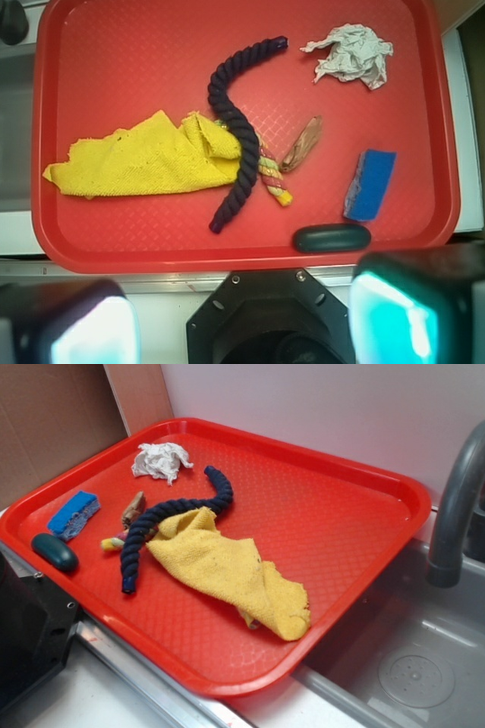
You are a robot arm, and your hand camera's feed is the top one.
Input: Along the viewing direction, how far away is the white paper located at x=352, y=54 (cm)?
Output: 28.3cm
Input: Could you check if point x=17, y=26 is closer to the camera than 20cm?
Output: no
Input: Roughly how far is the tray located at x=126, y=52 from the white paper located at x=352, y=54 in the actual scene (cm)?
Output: 22.8cm
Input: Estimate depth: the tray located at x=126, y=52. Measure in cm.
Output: 30.6cm
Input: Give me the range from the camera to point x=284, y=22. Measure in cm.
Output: 31.2cm
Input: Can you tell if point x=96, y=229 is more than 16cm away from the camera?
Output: yes
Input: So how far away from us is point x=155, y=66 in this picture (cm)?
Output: 30.5cm
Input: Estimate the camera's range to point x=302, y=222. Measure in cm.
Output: 29.0cm
